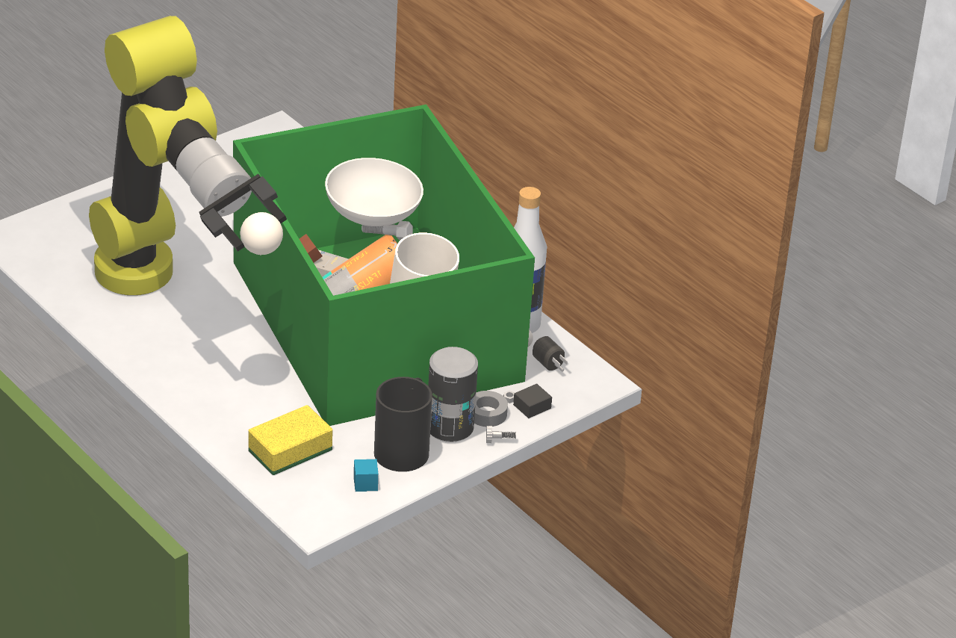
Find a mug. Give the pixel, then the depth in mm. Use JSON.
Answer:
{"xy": [402, 423], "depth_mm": 3649}

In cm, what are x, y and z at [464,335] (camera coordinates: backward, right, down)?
(-376.7, -1.9, 2.2)

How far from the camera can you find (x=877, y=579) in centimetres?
462.3

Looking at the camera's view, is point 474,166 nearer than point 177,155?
No

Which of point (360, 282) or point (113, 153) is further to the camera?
point (113, 153)

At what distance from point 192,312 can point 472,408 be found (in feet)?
1.579

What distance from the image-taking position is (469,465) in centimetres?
371.9

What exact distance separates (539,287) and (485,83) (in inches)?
21.20

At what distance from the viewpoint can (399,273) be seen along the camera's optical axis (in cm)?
379.0

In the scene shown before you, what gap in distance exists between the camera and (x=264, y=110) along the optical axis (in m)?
5.656

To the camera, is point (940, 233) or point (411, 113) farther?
point (940, 233)

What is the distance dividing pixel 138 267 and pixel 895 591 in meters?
1.457

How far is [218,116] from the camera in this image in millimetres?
5630

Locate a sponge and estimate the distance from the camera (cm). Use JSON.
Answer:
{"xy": [290, 440], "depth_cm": 368.1}

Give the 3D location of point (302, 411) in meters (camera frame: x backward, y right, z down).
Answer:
(-3.730, -0.241, 0.126)

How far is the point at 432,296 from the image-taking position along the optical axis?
3.702m

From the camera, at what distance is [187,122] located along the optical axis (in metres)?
3.719

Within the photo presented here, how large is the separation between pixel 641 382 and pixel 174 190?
79.0 cm

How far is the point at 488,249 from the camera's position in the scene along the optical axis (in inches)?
152.41
